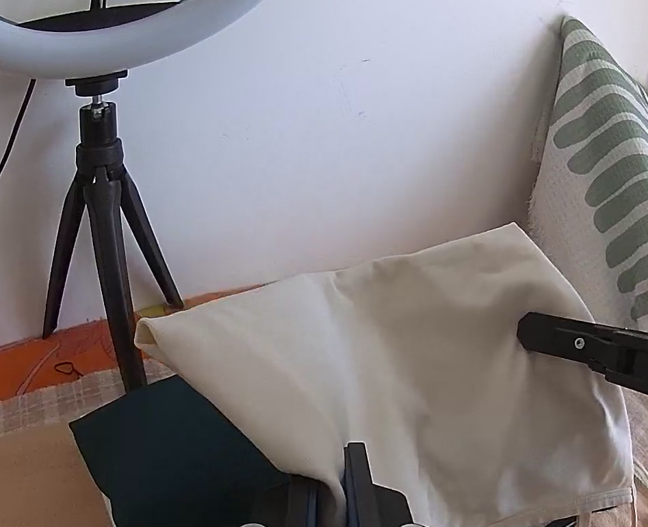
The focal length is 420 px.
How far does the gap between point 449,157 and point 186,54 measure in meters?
0.337

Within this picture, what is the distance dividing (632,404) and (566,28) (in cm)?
52.0

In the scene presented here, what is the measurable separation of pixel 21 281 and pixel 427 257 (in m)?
0.311

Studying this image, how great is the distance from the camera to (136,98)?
0.282 m

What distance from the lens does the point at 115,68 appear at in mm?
201

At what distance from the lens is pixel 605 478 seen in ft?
0.501

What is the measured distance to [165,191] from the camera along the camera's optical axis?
332 millimetres

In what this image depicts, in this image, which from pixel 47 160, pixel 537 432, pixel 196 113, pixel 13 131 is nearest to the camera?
pixel 537 432

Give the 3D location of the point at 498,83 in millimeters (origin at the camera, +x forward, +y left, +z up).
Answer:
(481, -223, 244)

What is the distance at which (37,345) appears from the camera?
0.299 m

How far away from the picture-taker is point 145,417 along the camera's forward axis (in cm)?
17.5

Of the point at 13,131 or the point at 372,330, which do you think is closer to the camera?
the point at 372,330

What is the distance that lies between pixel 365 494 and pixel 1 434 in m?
0.269

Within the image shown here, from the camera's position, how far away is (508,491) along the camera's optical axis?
0.559ft

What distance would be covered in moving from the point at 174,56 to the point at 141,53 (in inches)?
3.53

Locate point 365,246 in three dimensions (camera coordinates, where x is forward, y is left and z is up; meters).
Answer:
(0.498, -0.049, 0.020)

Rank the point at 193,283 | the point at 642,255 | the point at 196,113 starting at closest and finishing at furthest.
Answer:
1. the point at 196,113
2. the point at 193,283
3. the point at 642,255

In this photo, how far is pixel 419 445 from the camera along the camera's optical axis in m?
0.168

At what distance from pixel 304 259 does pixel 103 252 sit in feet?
0.802

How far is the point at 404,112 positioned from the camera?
0.431 metres

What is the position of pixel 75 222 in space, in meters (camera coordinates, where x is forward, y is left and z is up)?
(0.264, 0.177, 0.036)

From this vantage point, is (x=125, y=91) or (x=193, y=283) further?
(x=193, y=283)

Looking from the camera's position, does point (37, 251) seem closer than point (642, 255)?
Yes
